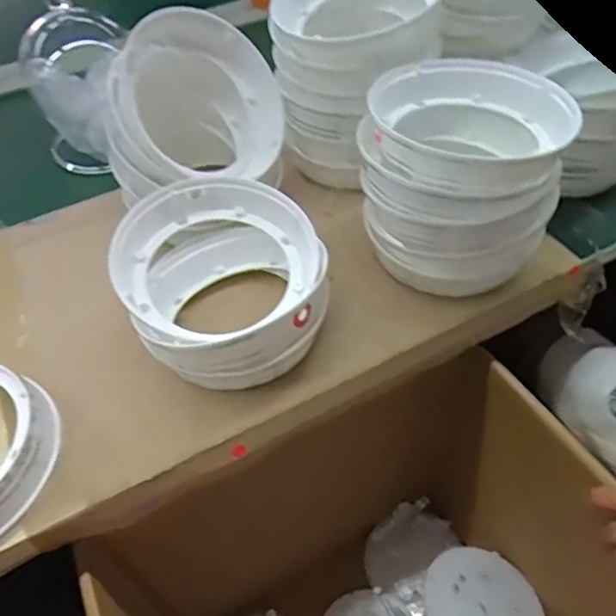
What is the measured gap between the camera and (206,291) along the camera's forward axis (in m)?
0.517

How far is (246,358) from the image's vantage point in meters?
0.414

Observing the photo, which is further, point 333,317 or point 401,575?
point 401,575

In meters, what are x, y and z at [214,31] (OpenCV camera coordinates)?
(-0.083, -0.246, 0.519)

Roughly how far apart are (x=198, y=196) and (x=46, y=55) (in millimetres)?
246

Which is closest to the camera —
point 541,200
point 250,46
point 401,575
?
point 541,200

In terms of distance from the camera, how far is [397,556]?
29.52 inches

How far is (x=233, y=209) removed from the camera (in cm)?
49.8

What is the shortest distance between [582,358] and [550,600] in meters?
0.267

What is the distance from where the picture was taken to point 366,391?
0.472 m

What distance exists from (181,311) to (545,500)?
1.299 ft

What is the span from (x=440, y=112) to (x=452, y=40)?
0.348 feet

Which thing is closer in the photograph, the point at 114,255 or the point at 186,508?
the point at 114,255

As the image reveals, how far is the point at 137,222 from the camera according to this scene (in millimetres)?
465

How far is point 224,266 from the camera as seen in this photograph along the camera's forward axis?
522 millimetres

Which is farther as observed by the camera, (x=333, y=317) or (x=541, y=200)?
(x=333, y=317)

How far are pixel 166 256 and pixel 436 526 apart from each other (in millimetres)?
492

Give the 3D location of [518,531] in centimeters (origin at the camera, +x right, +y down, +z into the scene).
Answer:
(22.9, 24.3, 63.4)

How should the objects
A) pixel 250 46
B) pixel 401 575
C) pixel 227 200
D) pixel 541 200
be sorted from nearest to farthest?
1. pixel 541 200
2. pixel 227 200
3. pixel 250 46
4. pixel 401 575

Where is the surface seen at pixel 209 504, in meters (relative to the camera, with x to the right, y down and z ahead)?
(-0.133, 0.265, 0.786)

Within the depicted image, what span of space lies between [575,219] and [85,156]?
0.521 meters

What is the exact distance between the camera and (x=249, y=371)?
0.424 m

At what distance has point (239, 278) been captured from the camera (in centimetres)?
52.4
